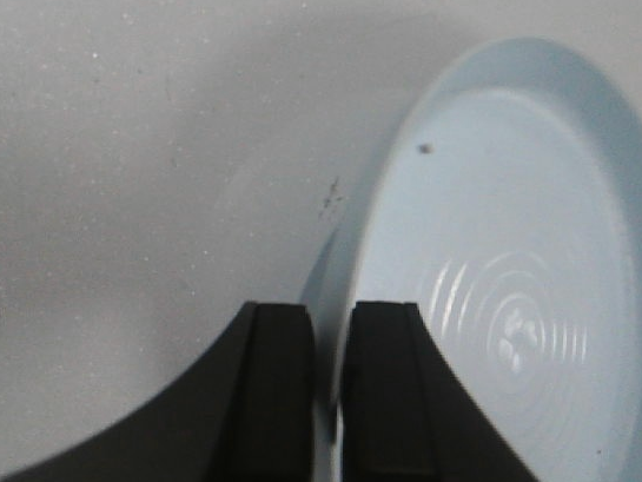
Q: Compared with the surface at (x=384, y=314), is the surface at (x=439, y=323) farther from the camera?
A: Yes
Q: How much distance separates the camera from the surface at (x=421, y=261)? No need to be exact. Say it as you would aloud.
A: Eighteen centimetres
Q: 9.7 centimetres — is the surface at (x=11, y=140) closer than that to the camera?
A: No
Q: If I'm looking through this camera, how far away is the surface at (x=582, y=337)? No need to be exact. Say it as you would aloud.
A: Twenty-two centimetres
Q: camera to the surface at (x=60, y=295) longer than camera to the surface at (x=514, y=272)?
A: No
